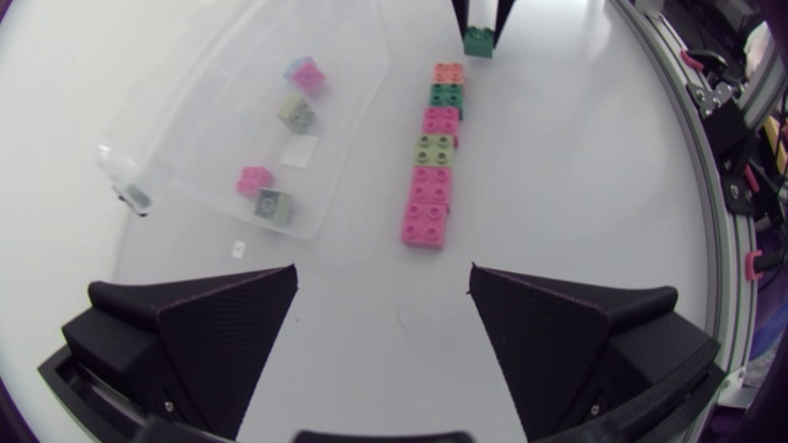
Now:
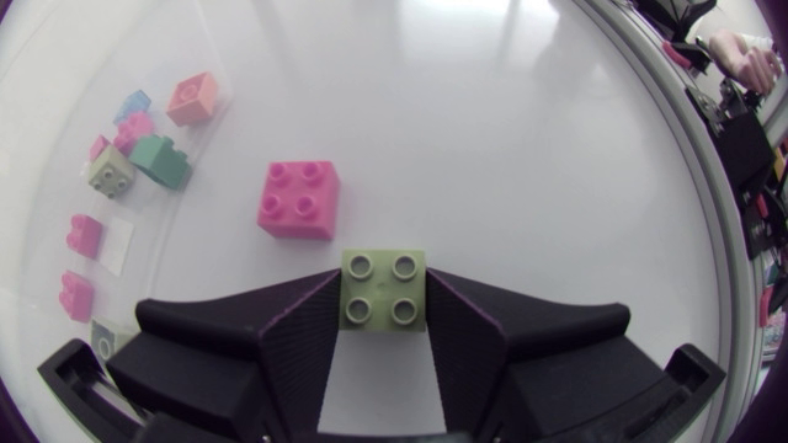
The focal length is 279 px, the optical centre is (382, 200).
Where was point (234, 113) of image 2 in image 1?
[391, 79]
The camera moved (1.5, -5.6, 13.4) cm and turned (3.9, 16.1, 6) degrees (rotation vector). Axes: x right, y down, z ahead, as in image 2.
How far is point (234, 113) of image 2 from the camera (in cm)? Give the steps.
Same point in image 1: (391, 79)
Lens distortion: too large to triangulate
Estimated depth ≈ 16.9 cm
